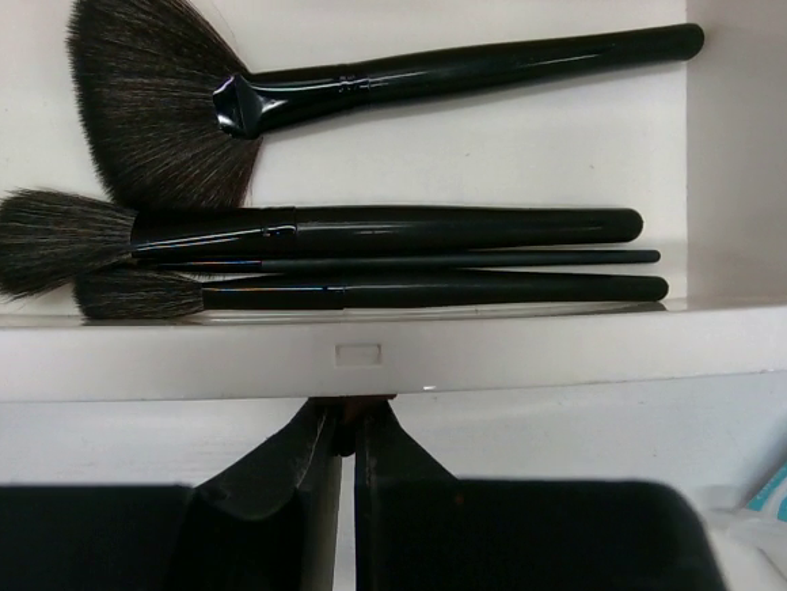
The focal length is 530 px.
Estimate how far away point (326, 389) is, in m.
0.111
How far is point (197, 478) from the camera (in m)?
0.241
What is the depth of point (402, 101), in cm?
17.7
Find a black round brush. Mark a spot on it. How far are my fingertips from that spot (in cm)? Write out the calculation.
Where the fingertips would meet: pixel (352, 395), depth ≈ 14.9 cm
Black round brush: pixel (125, 292), depth ≈ 17.7 cm
Ahead = object depth - fingertip depth = 17.7 - 14.9 = 2.8 cm
Right of the fingertips ≈ -7.7 cm
Down from the fingertips ≈ -3.1 cm
Straight-line distance = √(ahead² + right² + down²) = √(2.8² + (-7.7)² + (-3.1)²) = 8.8 cm
